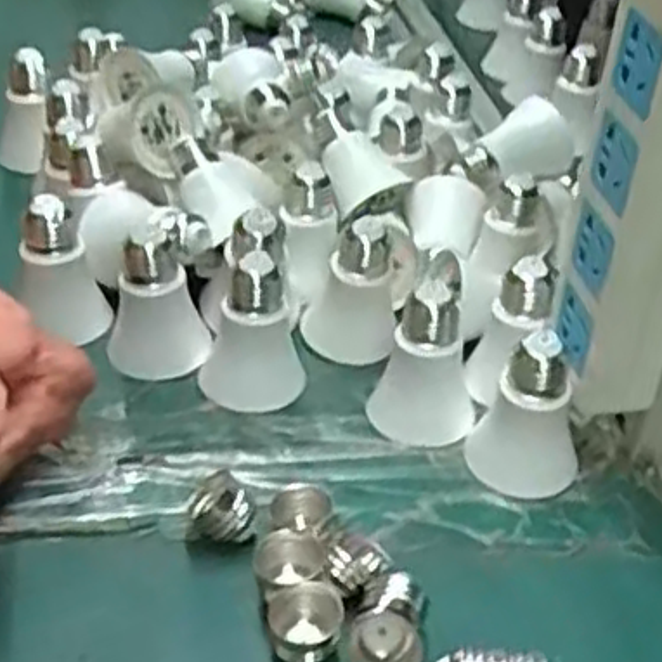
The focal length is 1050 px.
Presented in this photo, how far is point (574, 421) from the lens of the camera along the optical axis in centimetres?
51.8

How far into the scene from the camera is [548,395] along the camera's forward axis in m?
0.46

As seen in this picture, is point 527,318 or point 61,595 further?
point 527,318

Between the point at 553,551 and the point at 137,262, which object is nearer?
the point at 553,551

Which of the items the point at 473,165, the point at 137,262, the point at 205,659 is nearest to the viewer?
the point at 205,659

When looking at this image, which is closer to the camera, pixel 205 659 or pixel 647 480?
pixel 205 659

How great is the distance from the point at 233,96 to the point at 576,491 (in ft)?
1.08

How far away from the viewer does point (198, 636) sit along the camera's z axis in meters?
0.41

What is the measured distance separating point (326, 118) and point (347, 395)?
0.19 m

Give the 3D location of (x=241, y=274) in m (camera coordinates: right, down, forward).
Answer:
(-0.041, -0.026, 0.486)

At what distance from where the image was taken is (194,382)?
0.52 metres

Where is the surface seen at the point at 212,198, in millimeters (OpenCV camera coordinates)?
(-62, -70, 554)

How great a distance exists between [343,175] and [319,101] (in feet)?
0.19

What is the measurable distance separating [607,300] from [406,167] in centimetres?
24.9

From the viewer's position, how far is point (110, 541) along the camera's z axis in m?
0.44

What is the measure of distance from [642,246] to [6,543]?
0.28 meters

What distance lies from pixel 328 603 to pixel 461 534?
8.0 centimetres

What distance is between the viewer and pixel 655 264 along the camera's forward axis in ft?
1.38

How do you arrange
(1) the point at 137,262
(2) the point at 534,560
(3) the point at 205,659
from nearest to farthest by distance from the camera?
1. (3) the point at 205,659
2. (2) the point at 534,560
3. (1) the point at 137,262

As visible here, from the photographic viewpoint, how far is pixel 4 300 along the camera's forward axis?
17.54 inches

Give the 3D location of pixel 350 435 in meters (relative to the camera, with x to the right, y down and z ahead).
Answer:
(0.010, 0.050, 0.499)

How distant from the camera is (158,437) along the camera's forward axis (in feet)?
1.61

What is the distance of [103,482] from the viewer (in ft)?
1.53
